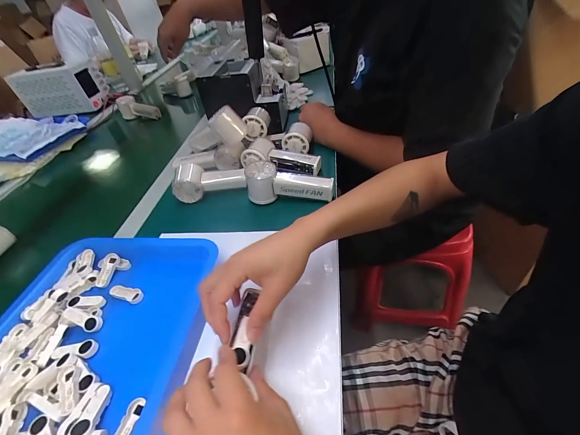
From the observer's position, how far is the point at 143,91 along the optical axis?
1203 millimetres

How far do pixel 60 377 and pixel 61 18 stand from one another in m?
1.97

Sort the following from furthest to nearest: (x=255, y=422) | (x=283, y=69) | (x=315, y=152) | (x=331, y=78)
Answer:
(x=331, y=78), (x=283, y=69), (x=315, y=152), (x=255, y=422)

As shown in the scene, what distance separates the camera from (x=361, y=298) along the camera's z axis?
1.05 meters

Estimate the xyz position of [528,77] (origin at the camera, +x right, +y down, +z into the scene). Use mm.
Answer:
(586, -344, 686)

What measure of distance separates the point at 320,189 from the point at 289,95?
1.611ft

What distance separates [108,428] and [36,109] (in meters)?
1.24

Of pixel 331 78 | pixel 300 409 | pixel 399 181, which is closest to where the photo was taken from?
pixel 300 409

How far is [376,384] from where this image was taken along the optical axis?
376 millimetres

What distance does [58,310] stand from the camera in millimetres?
377

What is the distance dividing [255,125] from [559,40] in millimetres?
722

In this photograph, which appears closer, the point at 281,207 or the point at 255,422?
the point at 255,422

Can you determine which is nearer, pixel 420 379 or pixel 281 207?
pixel 420 379

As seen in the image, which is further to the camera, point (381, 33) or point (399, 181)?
point (381, 33)

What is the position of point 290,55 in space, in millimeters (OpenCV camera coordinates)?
(1, -536, 926)

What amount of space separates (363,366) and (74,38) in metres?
1.97

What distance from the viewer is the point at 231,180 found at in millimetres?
518

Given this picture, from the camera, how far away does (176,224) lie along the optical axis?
0.49 m

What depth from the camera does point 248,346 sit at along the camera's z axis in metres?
0.27

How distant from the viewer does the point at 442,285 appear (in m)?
1.08

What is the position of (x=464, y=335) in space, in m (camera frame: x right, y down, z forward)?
(0.263, 0.177, 0.421)

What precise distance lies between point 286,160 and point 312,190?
0.10 metres

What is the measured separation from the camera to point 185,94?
3.342 ft
